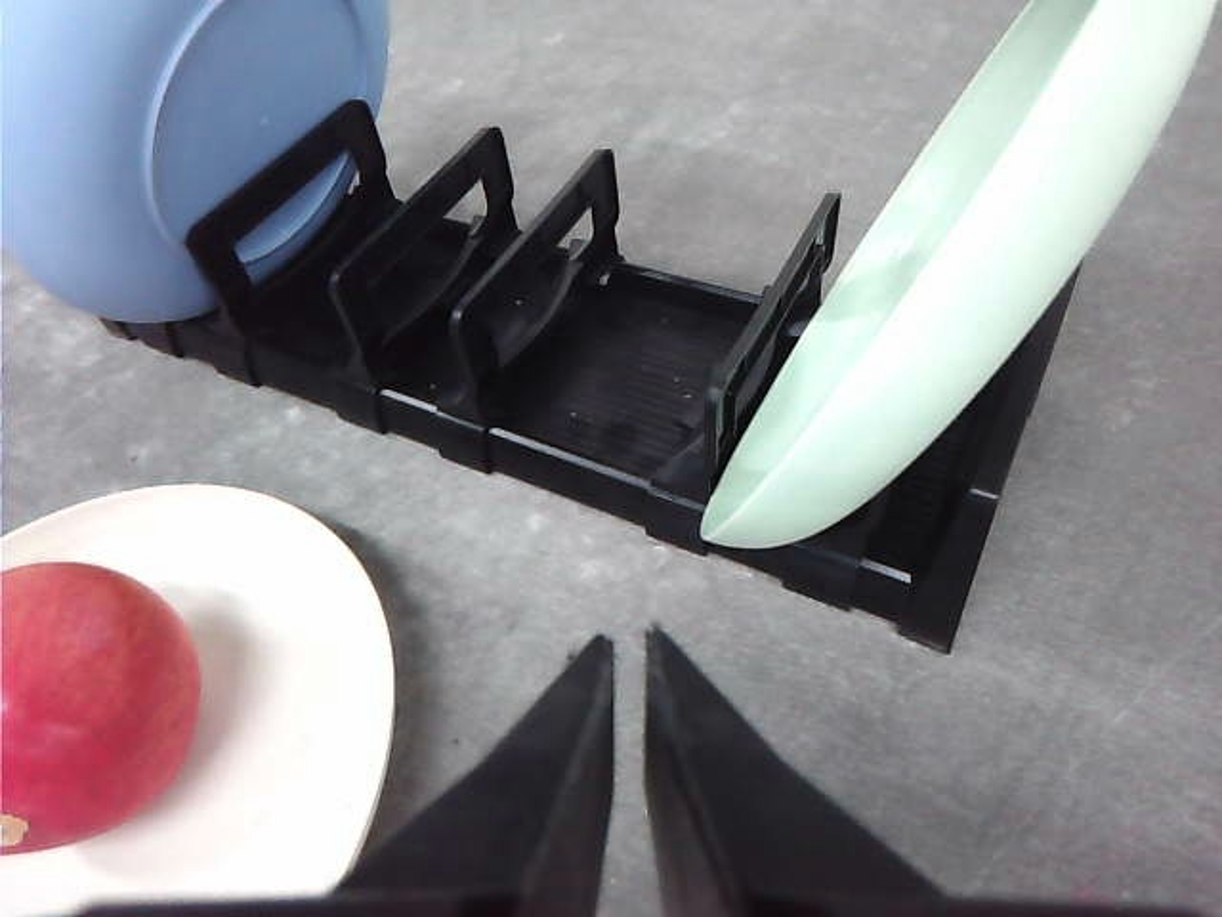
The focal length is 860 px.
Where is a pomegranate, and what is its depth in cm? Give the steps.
Pixel: (100, 677)
Edges: (100, 568), (100, 831)
Size in pixels = 831 − 568 = 263 px
Physical size ≈ 7.3 cm
Distance = focal length × physical size / size in pixels = 860 × 7.3 / 263 = 23.9 cm
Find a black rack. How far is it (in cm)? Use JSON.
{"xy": [604, 381], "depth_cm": 35.0}
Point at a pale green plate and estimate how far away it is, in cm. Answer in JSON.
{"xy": [995, 214], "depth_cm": 14.7}
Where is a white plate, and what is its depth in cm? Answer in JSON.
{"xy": [264, 812], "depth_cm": 26.1}
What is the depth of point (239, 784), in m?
0.27
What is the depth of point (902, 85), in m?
0.48
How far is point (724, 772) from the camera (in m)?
0.09
